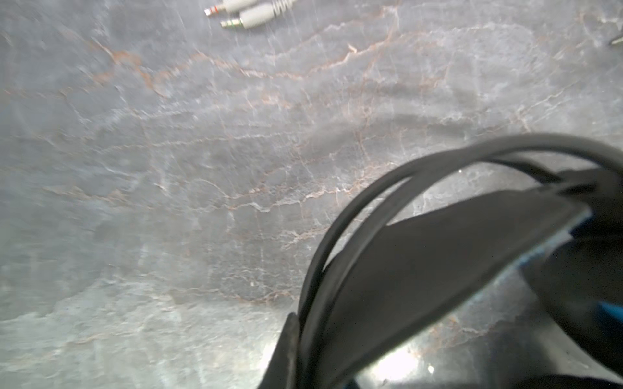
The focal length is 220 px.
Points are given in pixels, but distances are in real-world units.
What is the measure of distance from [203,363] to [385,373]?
11.3cm

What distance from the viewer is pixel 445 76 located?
152 millimetres

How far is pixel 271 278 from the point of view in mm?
136

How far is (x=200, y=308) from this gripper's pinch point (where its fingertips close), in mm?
77

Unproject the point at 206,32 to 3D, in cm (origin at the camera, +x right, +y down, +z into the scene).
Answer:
(-6.8, -10.2, 14.4)

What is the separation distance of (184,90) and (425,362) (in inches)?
8.85

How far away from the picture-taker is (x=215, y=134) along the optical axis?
140 mm

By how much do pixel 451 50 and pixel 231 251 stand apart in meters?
0.20

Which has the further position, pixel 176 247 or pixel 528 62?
pixel 528 62

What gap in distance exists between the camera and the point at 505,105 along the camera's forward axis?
0.15 metres

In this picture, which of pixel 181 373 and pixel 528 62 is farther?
pixel 528 62

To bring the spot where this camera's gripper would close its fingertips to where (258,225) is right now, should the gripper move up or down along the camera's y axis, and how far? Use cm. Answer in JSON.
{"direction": "up", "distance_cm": 3.4}

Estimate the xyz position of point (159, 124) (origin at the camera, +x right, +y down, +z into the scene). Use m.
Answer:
(-0.095, -0.044, 0.138)

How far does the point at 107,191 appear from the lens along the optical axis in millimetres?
134

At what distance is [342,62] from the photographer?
0.485 feet

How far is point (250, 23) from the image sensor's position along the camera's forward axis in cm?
14.3

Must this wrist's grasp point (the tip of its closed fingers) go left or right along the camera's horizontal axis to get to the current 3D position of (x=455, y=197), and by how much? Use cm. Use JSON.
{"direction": "right", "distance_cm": 9.9}

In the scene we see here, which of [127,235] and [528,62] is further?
[528,62]

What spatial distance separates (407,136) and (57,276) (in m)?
0.23

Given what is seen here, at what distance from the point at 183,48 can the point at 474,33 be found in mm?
202

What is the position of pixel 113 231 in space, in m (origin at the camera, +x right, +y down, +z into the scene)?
(-0.120, 0.019, 0.133)

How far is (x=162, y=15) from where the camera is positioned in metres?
0.14

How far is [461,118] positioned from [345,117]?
82 millimetres

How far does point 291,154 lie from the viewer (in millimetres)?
142

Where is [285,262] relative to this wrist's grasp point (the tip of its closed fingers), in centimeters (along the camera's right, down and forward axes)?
(-1.4, -1.2, 4.3)
